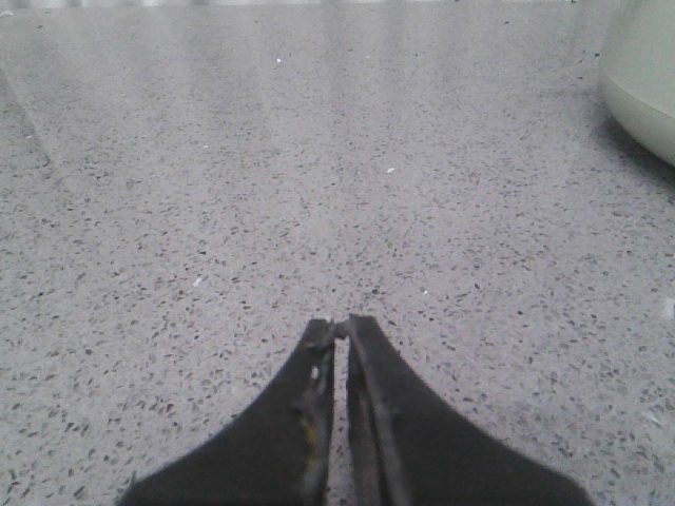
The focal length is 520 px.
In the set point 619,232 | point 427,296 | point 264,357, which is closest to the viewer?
point 264,357

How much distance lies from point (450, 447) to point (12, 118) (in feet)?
1.233

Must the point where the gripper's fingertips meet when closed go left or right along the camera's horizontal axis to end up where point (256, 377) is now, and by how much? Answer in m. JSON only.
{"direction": "left", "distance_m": 0.025}

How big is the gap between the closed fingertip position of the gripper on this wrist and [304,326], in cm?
6.8

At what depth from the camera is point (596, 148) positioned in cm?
28.9

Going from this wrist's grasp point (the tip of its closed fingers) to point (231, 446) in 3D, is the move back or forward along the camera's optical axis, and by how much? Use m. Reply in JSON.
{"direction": "back", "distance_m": 0.052}

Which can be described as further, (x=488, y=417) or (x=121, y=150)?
(x=121, y=150)

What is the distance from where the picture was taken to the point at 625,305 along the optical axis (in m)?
0.189

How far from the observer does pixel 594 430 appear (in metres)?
0.148

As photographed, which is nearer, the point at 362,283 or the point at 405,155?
the point at 362,283

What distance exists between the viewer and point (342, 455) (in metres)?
0.145

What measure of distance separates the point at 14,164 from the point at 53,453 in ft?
0.657

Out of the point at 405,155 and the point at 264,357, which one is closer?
the point at 264,357

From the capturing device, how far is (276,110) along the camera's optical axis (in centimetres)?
34.8

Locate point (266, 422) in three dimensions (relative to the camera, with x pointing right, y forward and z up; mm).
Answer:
(-10, 71, -26)

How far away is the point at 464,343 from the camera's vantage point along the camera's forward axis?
17.6 cm

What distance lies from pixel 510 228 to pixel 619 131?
0.423 ft

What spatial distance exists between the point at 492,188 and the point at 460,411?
0.133 metres

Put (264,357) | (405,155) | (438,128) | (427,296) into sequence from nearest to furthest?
(264,357) → (427,296) → (405,155) → (438,128)

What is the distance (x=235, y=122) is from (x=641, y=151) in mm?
235

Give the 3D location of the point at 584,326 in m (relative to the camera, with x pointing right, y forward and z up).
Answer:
(0.085, 0.181, -0.032)

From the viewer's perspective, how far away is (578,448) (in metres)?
0.144

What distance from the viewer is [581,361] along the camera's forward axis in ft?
0.552

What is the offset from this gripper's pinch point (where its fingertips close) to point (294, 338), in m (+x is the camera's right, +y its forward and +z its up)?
(-0.015, 0.063, -0.004)

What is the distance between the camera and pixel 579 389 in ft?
0.523

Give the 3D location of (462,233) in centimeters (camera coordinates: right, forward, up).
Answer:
(5.4, 22.6, -0.1)

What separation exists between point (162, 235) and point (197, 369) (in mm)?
82
